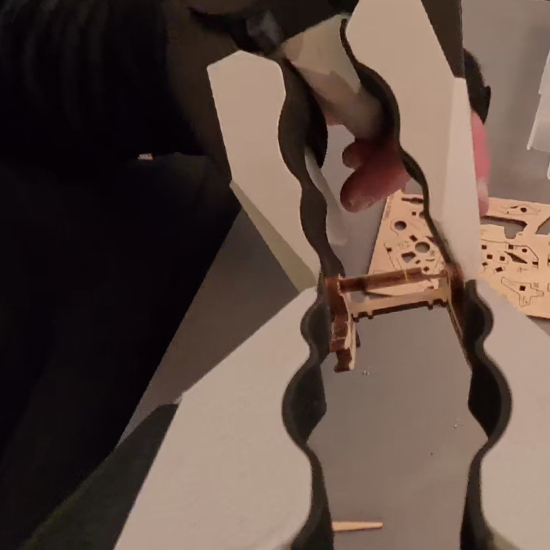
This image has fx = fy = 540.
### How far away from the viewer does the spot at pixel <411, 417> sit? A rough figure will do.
11in

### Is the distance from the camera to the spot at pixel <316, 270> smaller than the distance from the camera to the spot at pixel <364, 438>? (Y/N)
Y

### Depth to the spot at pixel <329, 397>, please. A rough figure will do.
12in

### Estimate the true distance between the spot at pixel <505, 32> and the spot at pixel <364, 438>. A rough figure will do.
15in

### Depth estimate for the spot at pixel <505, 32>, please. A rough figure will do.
18in

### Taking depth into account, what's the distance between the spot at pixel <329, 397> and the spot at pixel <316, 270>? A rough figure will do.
6in

